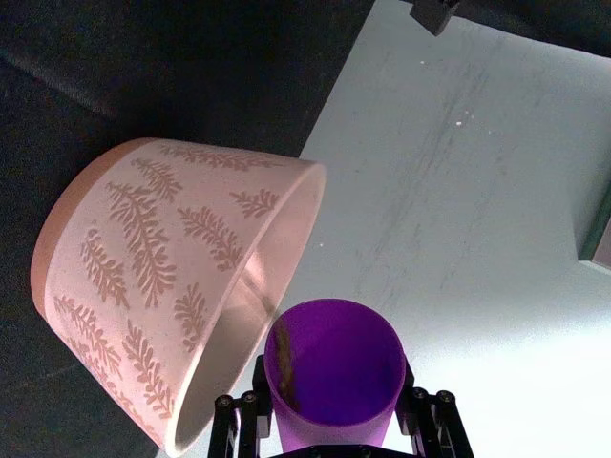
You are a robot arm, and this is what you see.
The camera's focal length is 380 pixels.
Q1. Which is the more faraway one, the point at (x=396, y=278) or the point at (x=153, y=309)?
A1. point at (x=396, y=278)

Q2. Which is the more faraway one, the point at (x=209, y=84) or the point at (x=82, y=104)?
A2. point at (x=209, y=84)

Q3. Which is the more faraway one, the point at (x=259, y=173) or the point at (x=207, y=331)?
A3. point at (x=259, y=173)

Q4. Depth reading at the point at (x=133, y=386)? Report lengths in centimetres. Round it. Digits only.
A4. 12

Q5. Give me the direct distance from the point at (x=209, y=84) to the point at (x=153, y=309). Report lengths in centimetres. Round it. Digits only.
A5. 14

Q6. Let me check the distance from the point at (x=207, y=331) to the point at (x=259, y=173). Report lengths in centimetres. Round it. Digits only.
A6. 6

